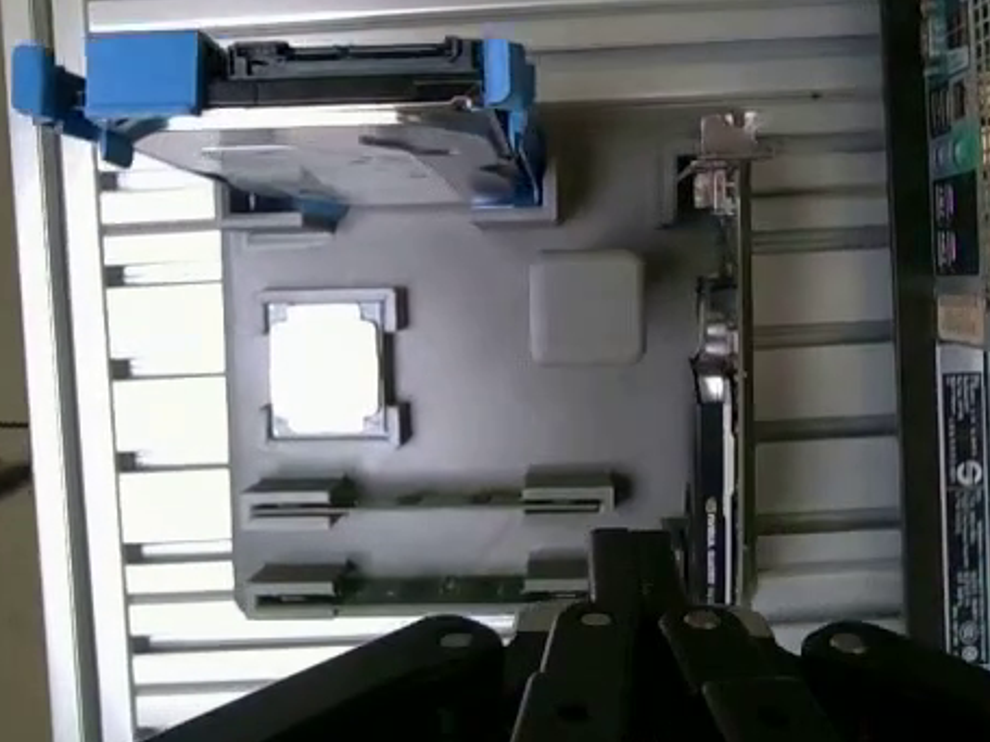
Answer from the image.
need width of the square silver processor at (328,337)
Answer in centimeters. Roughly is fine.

5 centimeters.

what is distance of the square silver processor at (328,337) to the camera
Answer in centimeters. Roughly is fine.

34 centimeters.

